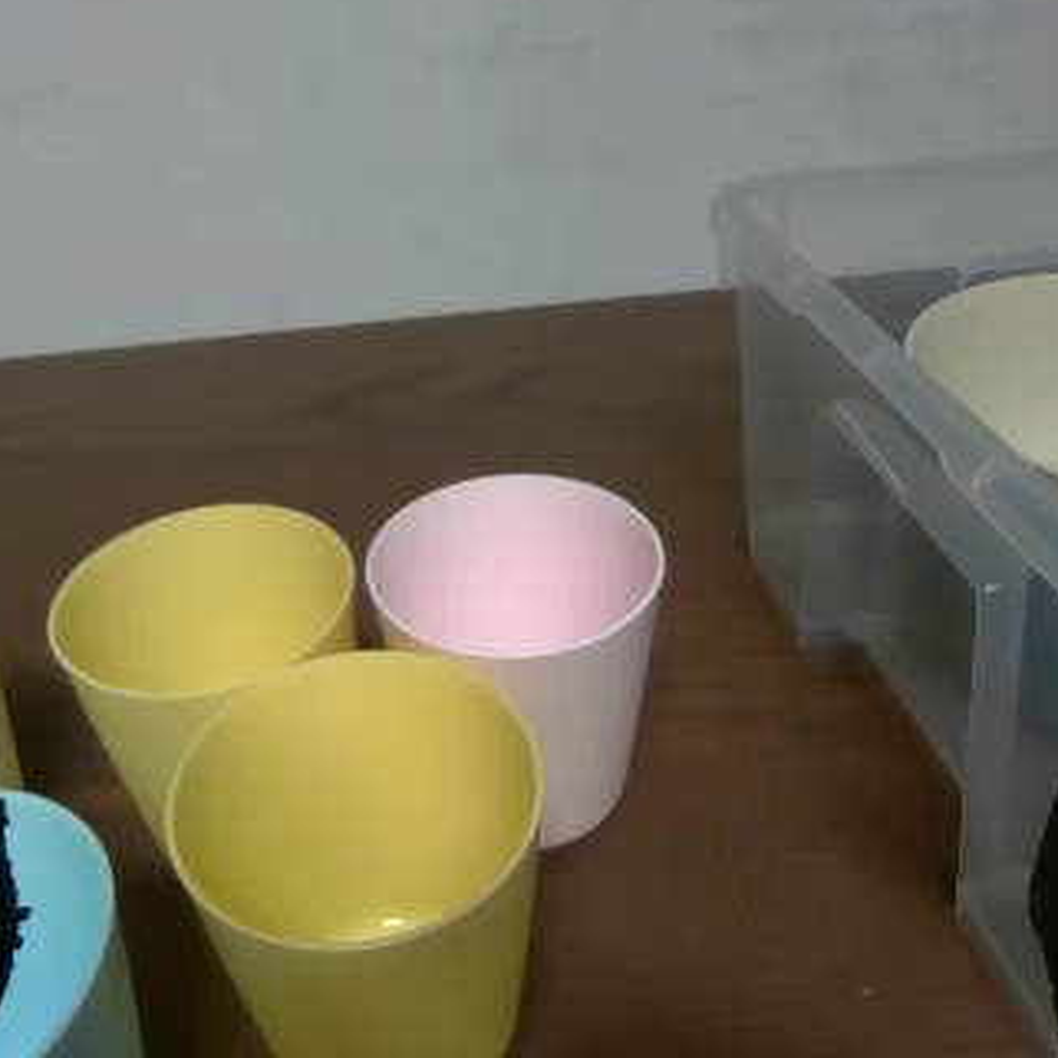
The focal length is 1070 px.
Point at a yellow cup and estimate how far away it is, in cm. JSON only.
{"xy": [205, 601], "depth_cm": 31.3}
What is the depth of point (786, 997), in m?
0.260
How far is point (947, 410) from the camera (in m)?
0.235
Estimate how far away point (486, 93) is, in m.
0.547
